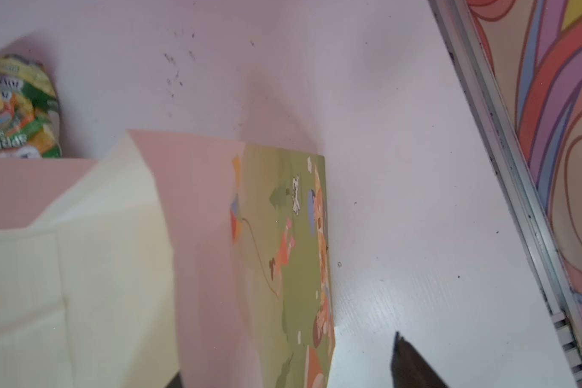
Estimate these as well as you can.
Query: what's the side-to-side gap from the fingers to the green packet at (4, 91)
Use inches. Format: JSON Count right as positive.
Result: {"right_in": -12.5}
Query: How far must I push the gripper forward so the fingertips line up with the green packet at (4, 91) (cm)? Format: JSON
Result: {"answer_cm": 26.6}
